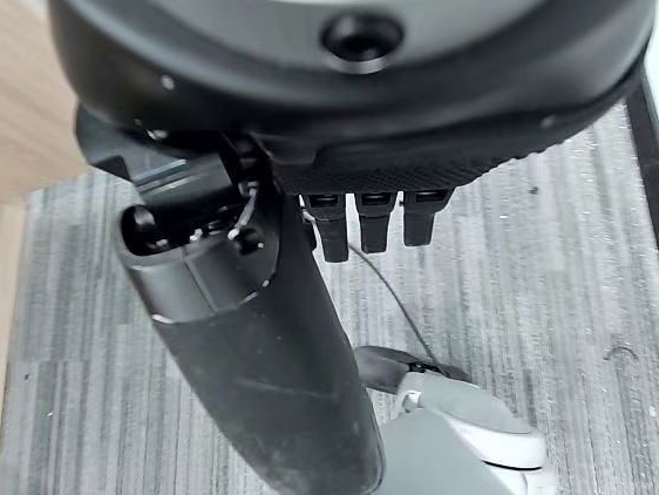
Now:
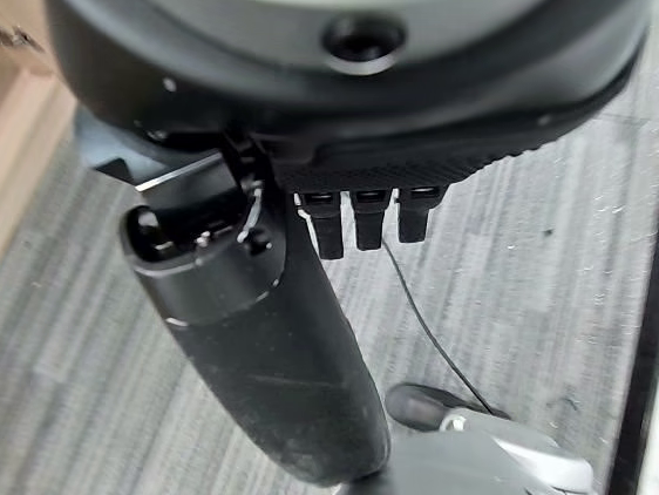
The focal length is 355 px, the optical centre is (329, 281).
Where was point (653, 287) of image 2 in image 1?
[658, 209]
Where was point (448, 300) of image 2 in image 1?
[463, 290]
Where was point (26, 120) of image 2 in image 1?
out of view
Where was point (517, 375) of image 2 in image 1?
[560, 342]
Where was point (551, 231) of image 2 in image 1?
[537, 188]
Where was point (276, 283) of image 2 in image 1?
on the gripper
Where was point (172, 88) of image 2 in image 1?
on the gripper
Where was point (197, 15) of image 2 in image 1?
on the gripper
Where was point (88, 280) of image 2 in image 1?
[97, 396]
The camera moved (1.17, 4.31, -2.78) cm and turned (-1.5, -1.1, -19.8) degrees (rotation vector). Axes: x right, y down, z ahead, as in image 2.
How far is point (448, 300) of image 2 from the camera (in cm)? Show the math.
Same point in image 1: (463, 290)
Lens distortion: small
Without the rotation = (463, 290) rotated by (1.5, 1.1, 19.8) degrees = (461, 327)
Disparity in y = 327 - 300 = 27 px
Pixels from centre = 327 - 281 = 46 px
Depth = (focal length * move down - pixels from centre * move ahead) / disparity = (355 * 4.31 - 46 * (-2.78)) / 27 = (1530.05 - (-127.88)) / 27 = 1657.93 / 27 = 61.4 cm
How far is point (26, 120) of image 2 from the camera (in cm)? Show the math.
Same point in image 1: out of view, so can't triangulate
Estimated depth ~ 76.8 cm
